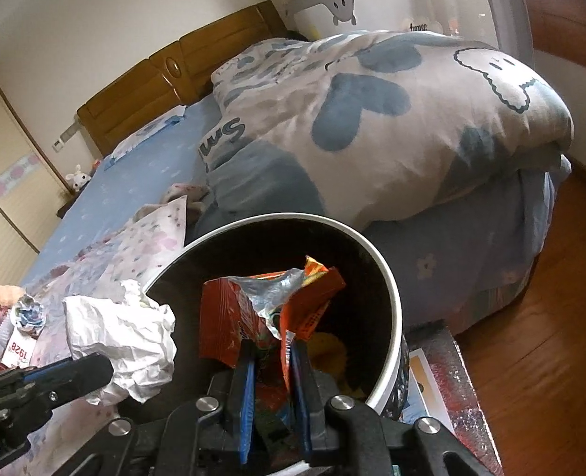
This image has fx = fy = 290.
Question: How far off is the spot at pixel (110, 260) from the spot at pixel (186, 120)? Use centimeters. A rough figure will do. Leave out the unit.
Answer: 142

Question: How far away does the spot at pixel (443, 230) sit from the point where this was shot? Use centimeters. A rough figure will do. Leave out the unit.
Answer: 37

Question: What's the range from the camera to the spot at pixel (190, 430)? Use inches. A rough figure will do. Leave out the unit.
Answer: 2

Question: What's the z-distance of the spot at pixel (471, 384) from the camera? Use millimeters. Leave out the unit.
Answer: 389

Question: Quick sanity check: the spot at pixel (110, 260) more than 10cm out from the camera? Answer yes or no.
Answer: Yes

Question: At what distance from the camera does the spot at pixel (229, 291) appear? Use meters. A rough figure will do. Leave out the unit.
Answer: 0.12

